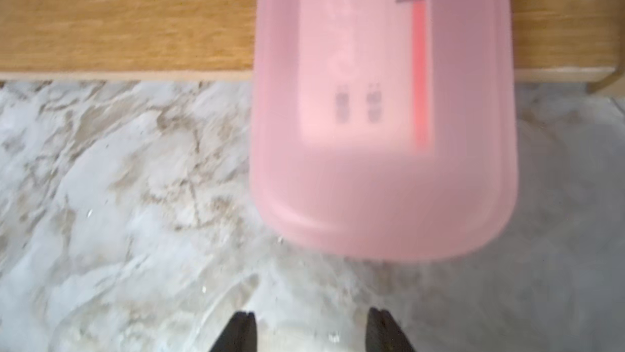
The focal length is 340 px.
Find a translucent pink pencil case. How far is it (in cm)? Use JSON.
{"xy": [382, 170], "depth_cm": 9.5}
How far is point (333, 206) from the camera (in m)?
0.098
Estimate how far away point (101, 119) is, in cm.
18.2
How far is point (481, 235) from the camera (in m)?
0.086
